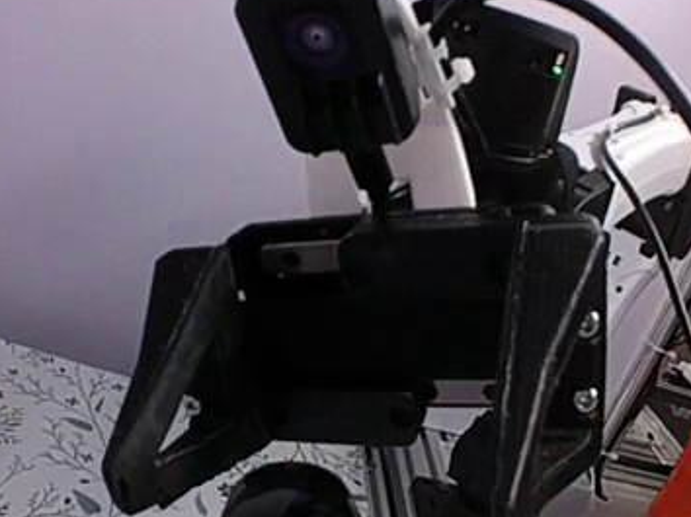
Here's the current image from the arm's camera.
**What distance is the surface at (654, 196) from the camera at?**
Approx. 43.5 cm

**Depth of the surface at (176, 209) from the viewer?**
Approx. 69.1 cm

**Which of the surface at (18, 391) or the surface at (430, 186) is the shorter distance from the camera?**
The surface at (430, 186)

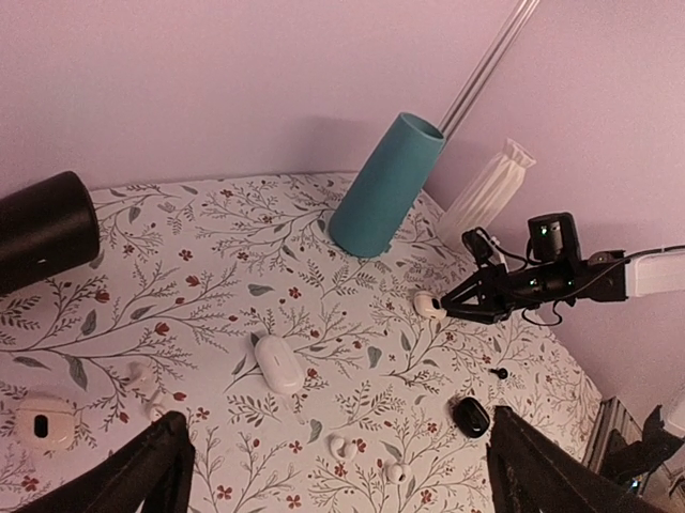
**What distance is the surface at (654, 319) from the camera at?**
Approx. 54.5 cm

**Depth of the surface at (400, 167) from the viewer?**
Approx. 45.7 cm

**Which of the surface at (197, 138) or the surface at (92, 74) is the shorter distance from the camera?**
The surface at (92, 74)

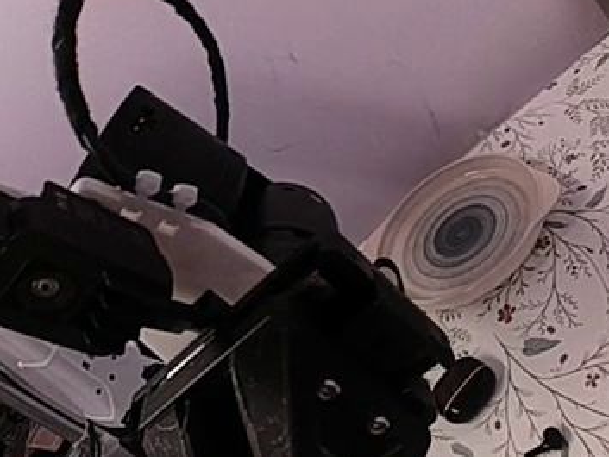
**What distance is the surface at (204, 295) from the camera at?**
Approx. 17.8 cm

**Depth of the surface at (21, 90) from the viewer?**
Approx. 59.4 cm

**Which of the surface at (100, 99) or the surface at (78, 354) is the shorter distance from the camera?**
The surface at (78, 354)

